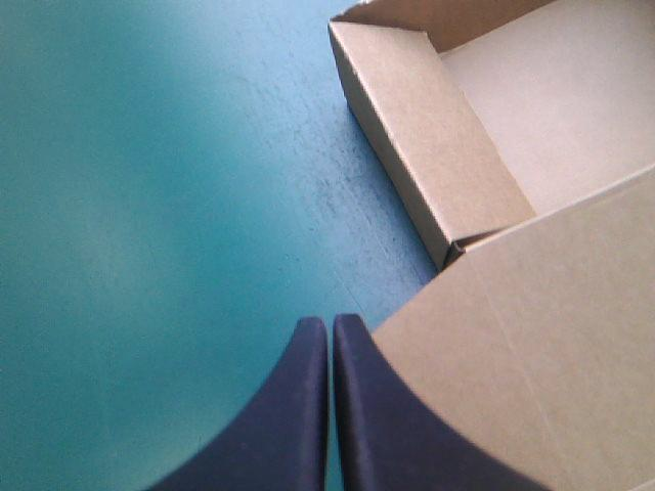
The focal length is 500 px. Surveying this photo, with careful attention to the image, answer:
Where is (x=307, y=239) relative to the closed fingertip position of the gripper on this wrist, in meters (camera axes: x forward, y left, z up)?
(0.307, 0.015, 0.015)

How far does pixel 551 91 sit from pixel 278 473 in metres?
0.44

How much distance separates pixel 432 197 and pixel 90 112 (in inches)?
14.62

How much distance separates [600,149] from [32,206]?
0.50 m

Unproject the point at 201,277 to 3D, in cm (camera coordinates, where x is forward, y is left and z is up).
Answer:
(43.2, 10.4, -4.9)

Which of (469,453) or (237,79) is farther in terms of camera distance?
(237,79)

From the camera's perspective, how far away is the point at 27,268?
46.5cm

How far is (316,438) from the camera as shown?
0.241ft

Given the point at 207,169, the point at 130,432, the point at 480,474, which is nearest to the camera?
the point at 480,474

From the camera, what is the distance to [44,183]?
49.1 centimetres

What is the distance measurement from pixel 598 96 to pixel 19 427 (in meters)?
0.55

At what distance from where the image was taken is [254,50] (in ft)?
1.64

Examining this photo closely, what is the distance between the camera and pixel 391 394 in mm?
82

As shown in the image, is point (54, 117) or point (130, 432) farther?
point (54, 117)

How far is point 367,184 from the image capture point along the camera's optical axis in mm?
433

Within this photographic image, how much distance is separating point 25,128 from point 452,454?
56.6 centimetres

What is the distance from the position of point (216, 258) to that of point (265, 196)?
0.224 ft

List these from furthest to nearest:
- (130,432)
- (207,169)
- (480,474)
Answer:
1. (207,169)
2. (130,432)
3. (480,474)

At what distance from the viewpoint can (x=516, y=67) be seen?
0.44 metres

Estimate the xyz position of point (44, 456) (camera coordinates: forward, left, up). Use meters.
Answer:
(0.406, 0.222, -0.189)

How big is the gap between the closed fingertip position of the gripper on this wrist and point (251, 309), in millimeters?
305

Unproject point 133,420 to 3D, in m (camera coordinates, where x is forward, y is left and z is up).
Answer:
(0.403, 0.150, -0.159)

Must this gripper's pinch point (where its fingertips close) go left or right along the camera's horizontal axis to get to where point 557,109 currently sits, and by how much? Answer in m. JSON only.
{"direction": "right", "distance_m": 0.192}

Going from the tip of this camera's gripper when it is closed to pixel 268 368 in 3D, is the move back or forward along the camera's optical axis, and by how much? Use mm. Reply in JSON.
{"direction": "forward", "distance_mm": 278}

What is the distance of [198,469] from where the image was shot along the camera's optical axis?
63 mm

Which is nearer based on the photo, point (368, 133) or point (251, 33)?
point (368, 133)

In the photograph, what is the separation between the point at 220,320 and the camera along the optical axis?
41.7cm
